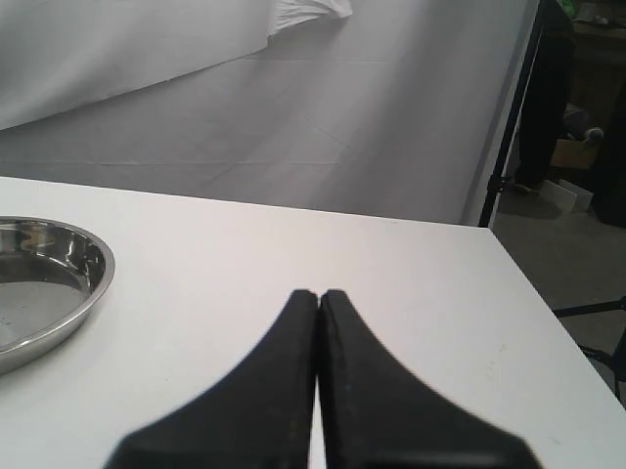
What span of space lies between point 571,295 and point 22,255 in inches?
80.24

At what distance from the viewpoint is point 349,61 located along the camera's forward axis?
3.563 ft

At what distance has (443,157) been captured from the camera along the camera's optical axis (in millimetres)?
1163

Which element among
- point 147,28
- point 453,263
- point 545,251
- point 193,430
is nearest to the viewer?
point 193,430

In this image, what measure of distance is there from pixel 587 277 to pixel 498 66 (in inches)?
58.51

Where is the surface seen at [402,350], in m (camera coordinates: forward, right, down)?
(0.458, 0.086, 0.128)

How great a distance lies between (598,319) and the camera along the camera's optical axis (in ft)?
5.94

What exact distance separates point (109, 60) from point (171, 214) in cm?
55.7

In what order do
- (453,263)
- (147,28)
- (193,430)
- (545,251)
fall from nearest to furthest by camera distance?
(193,430), (453,263), (147,28), (545,251)

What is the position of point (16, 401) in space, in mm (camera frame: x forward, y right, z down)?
(347, -211, 133)

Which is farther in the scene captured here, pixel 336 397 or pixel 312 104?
pixel 312 104

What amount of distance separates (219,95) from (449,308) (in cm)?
79.5

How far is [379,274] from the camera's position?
580 millimetres

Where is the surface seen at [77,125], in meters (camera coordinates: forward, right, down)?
(1.115, -0.537, -0.206)

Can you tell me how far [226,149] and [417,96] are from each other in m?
0.47

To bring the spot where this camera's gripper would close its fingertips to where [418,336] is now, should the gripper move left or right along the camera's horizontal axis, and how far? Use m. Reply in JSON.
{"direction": "right", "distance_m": 0.104}

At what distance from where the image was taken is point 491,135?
1133 millimetres

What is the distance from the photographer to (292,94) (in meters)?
1.13

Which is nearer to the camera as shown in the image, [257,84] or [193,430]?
[193,430]

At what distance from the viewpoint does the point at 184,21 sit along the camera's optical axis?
102.2 cm

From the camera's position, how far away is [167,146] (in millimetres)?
1175

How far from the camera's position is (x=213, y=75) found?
3.610 ft

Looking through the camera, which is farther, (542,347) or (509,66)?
(509,66)

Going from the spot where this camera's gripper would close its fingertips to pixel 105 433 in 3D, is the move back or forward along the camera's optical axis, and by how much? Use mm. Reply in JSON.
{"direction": "forward", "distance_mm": 215}

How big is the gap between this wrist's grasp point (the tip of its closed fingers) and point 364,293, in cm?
42.5

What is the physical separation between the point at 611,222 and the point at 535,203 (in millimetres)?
431

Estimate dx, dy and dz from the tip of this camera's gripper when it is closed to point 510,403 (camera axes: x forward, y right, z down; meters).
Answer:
(0.295, 0.168, 0.127)
